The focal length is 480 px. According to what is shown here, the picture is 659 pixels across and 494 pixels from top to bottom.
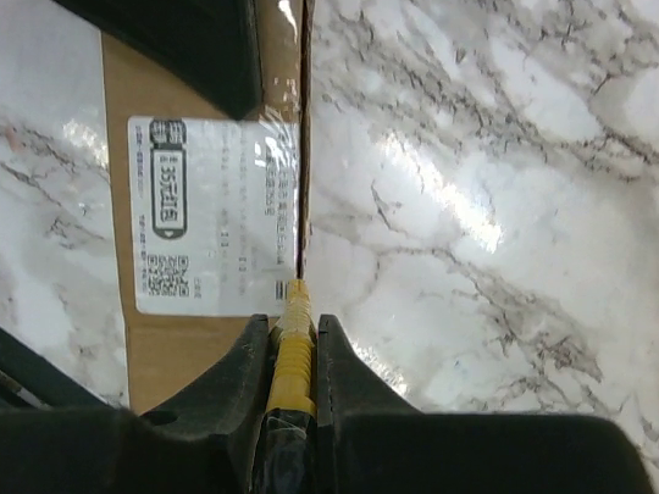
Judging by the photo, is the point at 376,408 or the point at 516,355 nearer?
the point at 376,408

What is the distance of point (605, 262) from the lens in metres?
0.28

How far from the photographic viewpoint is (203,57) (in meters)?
0.15

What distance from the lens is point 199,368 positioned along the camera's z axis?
193 millimetres

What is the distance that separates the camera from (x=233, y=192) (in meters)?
0.18

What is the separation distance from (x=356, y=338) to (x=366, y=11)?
0.566 ft

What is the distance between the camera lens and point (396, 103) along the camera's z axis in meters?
0.25

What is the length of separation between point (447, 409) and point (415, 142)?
160mm

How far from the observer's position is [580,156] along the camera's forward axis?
260 mm

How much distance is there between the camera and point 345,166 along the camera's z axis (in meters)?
0.25

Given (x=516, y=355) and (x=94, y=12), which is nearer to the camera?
(x=94, y=12)

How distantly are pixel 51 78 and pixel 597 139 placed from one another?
0.28 meters

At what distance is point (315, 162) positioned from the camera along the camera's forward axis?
25.3 centimetres

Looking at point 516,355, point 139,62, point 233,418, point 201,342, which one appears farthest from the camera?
point 516,355

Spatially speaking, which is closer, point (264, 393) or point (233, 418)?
point (233, 418)

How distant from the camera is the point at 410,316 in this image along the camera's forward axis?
0.28 meters

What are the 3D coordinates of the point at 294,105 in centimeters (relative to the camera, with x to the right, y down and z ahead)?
(-1.3, -5.2, 17.8)

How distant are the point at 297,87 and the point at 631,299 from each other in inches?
9.17

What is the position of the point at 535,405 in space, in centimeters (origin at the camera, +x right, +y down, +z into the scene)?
(12.6, 9.8, 29.3)

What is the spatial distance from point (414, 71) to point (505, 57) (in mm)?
47

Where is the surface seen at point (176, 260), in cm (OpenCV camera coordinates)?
(-5.9, 0.5, 18.4)

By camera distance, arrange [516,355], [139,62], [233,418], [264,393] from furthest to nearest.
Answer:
[516,355] > [139,62] > [264,393] > [233,418]

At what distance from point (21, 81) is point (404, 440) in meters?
0.27
